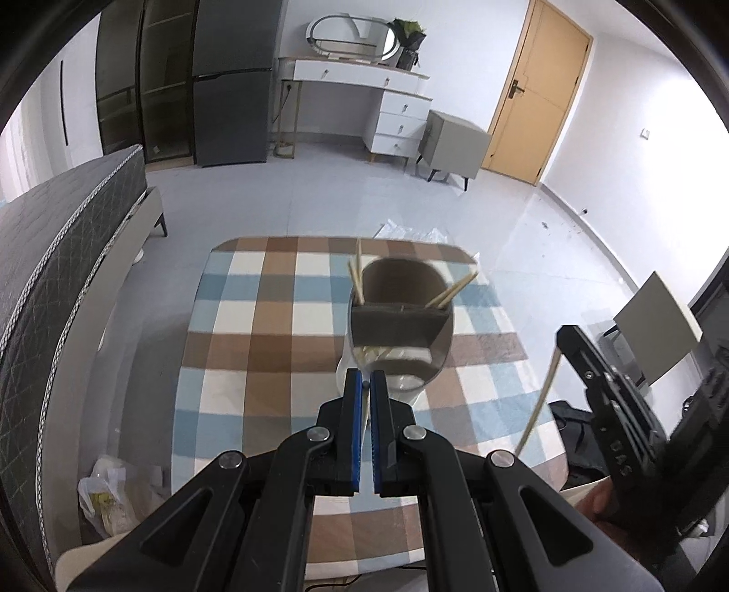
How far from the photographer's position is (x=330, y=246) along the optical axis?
1.811 ft

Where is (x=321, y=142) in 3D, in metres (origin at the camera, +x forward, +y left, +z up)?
(1.919, 0.332, 1.326)

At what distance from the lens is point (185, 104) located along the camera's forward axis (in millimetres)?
1121

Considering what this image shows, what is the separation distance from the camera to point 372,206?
1381 millimetres

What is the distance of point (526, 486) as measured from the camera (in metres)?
0.049

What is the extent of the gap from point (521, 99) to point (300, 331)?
2.853m

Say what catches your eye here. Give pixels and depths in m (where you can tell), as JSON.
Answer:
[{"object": "checked table", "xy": [255, 346], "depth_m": 0.383}, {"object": "grey bed", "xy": [55, 255]}, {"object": "plastic bag", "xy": [107, 497]}, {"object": "white utensil holder", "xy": [401, 328], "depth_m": 0.298}]

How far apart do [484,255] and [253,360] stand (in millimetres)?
1239

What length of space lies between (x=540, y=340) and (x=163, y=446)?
134.6 cm

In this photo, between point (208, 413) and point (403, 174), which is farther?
point (403, 174)

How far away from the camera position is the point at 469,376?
0.415 meters

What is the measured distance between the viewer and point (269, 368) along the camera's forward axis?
0.367m

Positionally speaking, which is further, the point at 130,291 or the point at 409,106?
the point at 409,106

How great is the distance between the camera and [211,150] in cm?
135.8

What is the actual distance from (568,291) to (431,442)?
167.2cm

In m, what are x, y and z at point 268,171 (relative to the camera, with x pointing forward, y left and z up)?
(1.478, 0.575, 0.840)

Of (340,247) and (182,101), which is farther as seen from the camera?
(182,101)

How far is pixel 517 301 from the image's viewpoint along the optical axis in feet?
3.653
